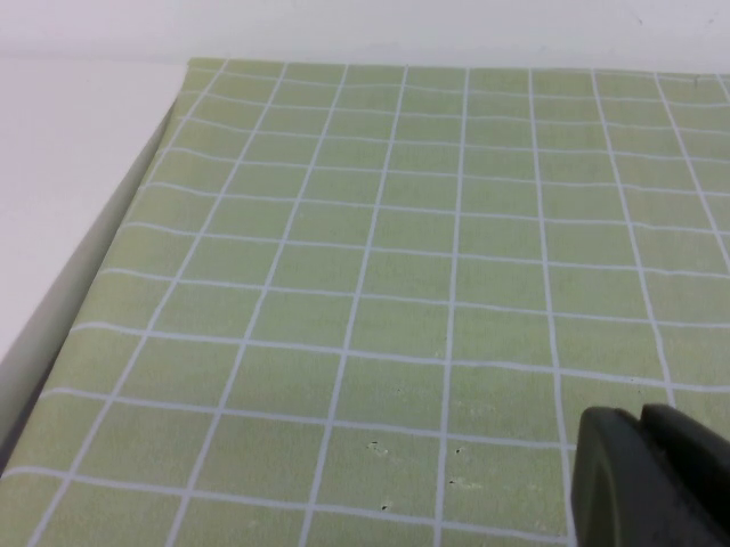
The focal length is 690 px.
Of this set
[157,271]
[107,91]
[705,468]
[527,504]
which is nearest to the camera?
[705,468]

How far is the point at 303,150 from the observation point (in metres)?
0.465

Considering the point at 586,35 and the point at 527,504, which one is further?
the point at 586,35

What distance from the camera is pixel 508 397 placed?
0.997 feet

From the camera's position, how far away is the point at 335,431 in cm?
29.1

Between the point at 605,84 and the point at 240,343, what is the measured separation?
0.362 metres

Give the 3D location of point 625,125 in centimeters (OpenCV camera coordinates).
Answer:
(18.4, -10.9, 48.2)

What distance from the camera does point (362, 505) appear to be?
0.871 feet

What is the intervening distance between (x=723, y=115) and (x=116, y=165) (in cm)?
42.0

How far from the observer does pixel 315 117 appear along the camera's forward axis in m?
0.499

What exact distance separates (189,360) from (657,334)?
222mm

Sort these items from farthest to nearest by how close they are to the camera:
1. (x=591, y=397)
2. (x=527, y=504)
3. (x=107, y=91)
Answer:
1. (x=107, y=91)
2. (x=591, y=397)
3. (x=527, y=504)

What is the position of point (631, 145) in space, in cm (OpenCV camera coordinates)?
(18.0, -9.2, 46.2)

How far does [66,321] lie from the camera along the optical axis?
0.359 m

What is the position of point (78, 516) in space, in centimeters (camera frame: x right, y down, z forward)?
(-10.7, 8.9, 26.4)

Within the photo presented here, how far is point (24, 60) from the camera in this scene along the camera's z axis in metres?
0.574

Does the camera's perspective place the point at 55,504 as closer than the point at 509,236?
Yes

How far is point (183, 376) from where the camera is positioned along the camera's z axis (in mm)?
316

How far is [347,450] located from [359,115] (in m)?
0.289

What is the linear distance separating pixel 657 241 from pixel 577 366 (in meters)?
0.113

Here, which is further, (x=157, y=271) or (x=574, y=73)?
(x=574, y=73)

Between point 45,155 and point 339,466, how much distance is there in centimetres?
31.4

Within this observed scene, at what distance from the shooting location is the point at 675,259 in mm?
373
